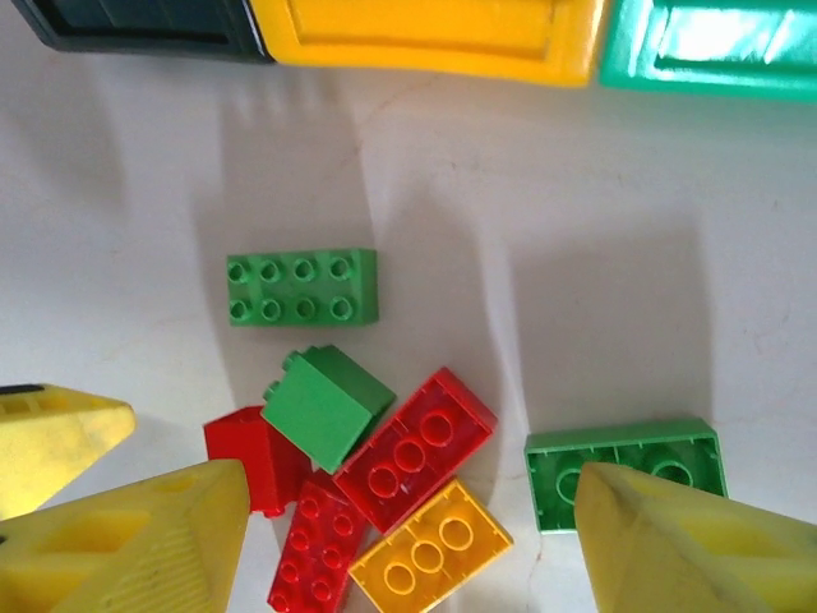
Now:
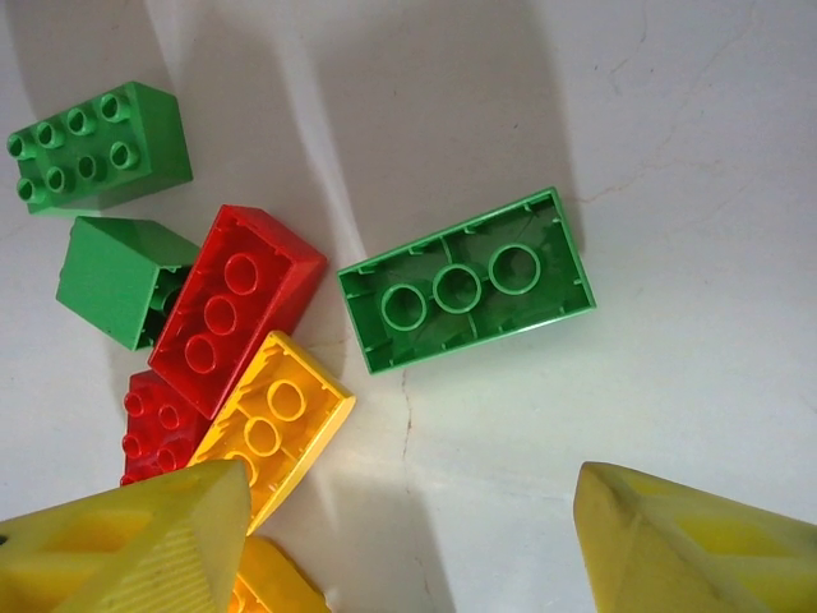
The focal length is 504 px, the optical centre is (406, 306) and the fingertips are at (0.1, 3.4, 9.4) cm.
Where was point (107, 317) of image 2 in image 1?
[310, 441]
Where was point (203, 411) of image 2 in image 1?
[377, 527]
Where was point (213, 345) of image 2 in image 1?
[397, 477]
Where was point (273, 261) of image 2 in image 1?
[469, 427]
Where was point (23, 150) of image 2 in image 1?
[242, 276]
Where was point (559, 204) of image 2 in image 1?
[717, 445]
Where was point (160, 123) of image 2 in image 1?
[369, 279]
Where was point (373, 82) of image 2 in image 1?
[559, 290]
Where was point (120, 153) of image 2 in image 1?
[340, 306]
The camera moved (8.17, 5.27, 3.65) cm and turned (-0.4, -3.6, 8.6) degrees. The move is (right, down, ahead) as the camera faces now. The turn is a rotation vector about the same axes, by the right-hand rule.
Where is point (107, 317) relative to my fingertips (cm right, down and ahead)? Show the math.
Match in image 1: (310, 441)
Lens distortion: small
Without the rotation = (310, 441) rotated by (0.4, 3.6, -8.6) degrees = (363, 446)
Shift in x = 363 - 107 = 256 px
Pixels from centre = 363 - 406 = -43 px
Depth = (focal length * move right - pixels from centre * move ahead) / shift = (504 * 8.17 - (-43) * 3.65) / 256 = (4117.68 - (-156.95)) / 256 = 4274.63 / 256 = 16.7 cm
Right of the camera = (x - centre x) * depth / focal length = (107 - 406) * 16.7 / 504 = -9.9 cm
Down from the camera = (y - centre y) * depth / focal length = (317 - 306) * 16.7 / 504 = 0.4 cm
From the fingertips = (right, down, depth) - fingertips = (-9.9, 0.4, 16.7) - (0.1, 3.4, 9.4) = (-10.0, -3.0, 7.3) cm
Would closing now pinch that exact spot? no
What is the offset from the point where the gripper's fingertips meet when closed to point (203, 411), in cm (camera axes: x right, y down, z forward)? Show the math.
Match in image 1: (377, 527)
Lens distortion: small
Without the rotation = (377, 527) rotated by (0.4, 3.6, -8.6) degrees = (442, 522)
Shift in x = 442 - 203 = 239 px
Pixels from centre = 442 - 406 = 36 px
Depth = (focal length * move right - pixels from centre * move ahead) / shift = (504 * 8.17 - 36 * 3.65) / 239 = (4117.68 - 131.4) / 239 = 3986.28 / 239 = 16.7 cm
Right of the camera = (x - centre x) * depth / focal length = (203 - 406) * 16.7 / 504 = -6.7 cm
Down from the camera = (y - centre y) * depth / focal length = (411 - 306) * 16.7 / 504 = 3.5 cm
From the fingertips = (right, down, depth) - fingertips = (-6.7, 3.5, 16.7) - (0.1, 3.4, 9.4) = (-6.8, 0.1, 7.3) cm
Would closing now pinch that exact spot? no
